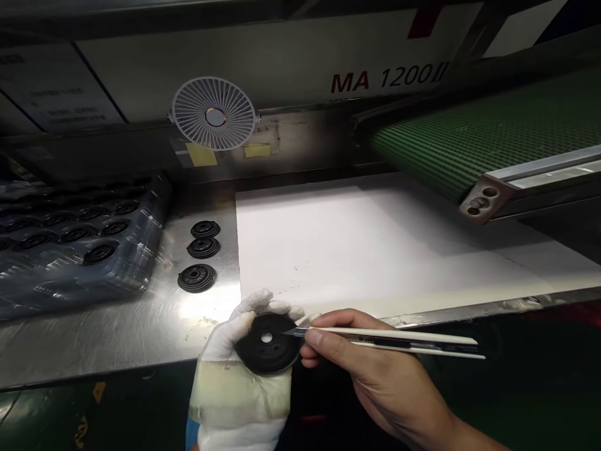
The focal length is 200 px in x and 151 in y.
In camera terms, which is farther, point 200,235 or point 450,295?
point 200,235

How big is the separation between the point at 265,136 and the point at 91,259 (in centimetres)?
52.8

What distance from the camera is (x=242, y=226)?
43.7 centimetres

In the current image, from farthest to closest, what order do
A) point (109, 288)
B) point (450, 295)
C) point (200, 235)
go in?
point (200, 235)
point (450, 295)
point (109, 288)

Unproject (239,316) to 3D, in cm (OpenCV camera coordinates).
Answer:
(-5.9, 11.7, 18.5)

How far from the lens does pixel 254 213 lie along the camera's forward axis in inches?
18.64

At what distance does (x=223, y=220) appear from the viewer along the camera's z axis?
45.4cm

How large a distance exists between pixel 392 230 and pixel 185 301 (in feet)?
1.404

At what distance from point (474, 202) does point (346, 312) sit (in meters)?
0.227

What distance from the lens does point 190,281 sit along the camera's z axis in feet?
0.992

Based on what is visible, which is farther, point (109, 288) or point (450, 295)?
point (450, 295)

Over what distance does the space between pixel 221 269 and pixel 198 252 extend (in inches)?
2.64

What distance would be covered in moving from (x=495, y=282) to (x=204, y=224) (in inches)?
20.67

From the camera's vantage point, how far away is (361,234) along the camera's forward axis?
0.432 m

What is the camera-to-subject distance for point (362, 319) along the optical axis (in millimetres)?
202

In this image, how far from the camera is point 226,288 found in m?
0.318

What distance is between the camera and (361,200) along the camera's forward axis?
1.731 ft

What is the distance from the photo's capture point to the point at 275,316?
216mm

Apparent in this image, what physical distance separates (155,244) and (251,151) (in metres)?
0.408

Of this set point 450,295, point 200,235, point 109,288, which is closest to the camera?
point 109,288

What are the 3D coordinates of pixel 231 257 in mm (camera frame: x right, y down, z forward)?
(-135, 82, 366)

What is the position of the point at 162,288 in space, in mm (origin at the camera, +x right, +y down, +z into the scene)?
(-243, 147, 314)
